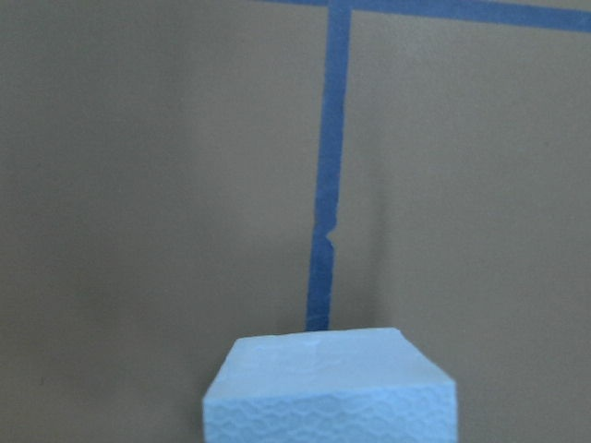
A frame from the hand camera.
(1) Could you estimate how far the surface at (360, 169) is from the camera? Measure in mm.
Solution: Its depth is about 181 millimeters.
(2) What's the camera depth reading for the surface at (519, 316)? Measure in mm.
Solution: 183 millimeters from the camera.
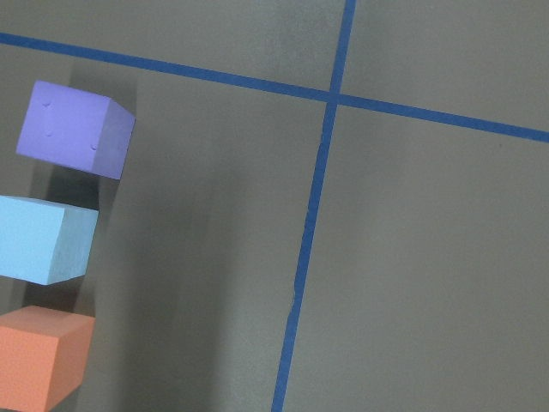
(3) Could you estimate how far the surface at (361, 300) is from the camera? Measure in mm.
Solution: Its depth is about 370 millimeters.
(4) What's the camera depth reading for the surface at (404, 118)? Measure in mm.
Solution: 380 millimeters from the camera.
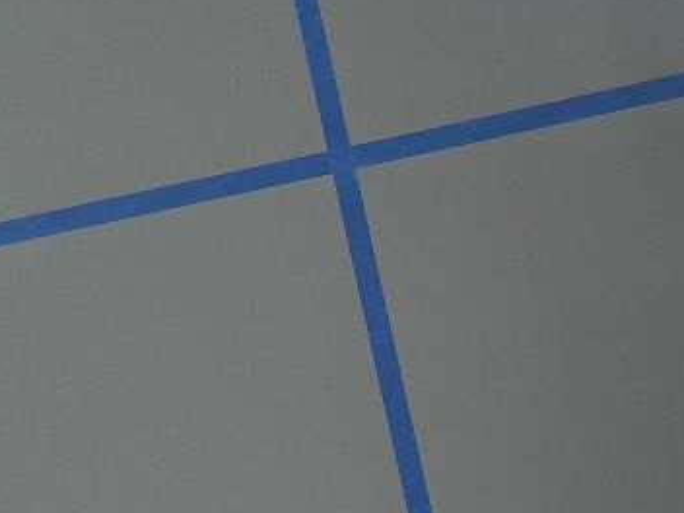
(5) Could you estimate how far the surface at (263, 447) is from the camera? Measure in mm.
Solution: Its depth is about 386 millimeters.
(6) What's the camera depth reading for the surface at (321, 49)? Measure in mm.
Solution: 400 millimeters from the camera.
